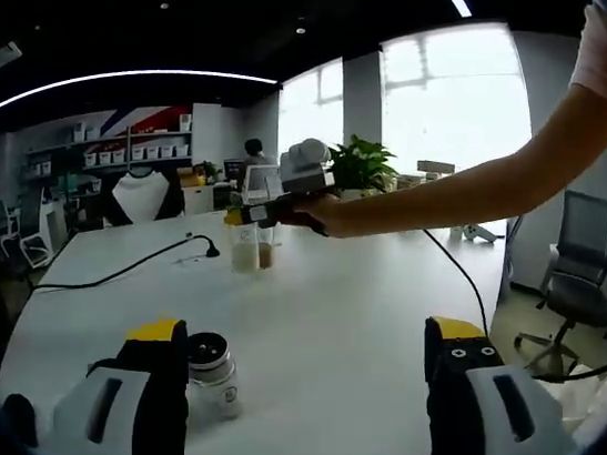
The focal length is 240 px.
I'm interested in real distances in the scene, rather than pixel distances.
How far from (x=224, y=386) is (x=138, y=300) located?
303 mm

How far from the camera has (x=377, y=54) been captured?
7.221 feet

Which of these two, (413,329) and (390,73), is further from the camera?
(390,73)

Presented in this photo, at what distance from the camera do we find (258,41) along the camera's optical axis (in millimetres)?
2458

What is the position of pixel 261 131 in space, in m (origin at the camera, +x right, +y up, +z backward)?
(-0.908, 2.037, -4.624)

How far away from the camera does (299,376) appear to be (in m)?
0.224

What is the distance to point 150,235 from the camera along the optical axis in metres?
0.716

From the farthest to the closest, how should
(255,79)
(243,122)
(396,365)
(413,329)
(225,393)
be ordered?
(243,122) → (255,79) → (413,329) → (396,365) → (225,393)

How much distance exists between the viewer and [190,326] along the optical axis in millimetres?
294

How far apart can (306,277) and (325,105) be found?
130.31 inches

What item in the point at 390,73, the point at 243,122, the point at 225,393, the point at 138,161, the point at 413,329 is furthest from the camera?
the point at 243,122

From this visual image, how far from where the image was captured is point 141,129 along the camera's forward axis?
147.10 inches

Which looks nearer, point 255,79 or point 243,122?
point 255,79

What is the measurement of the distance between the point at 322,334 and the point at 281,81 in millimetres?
4441

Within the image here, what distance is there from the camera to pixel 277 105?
13.279 ft

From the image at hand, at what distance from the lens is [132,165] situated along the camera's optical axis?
3599 mm

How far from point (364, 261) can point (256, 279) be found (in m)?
0.258

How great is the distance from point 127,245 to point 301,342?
0.655 meters

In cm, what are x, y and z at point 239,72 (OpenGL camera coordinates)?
(-114.0, 267.8, -330.3)

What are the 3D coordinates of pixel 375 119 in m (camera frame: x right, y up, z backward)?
(0.861, 1.291, -2.485)

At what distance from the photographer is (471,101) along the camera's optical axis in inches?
62.00

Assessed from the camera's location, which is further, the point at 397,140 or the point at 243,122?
the point at 243,122

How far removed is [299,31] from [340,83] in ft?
3.720
